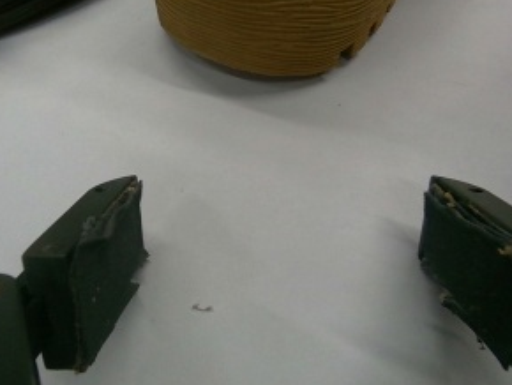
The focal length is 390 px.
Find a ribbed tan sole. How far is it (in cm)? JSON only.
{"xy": [271, 20], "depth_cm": 11.8}
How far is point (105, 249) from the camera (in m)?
0.07
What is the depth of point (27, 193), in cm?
11.6
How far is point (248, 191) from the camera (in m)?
0.12
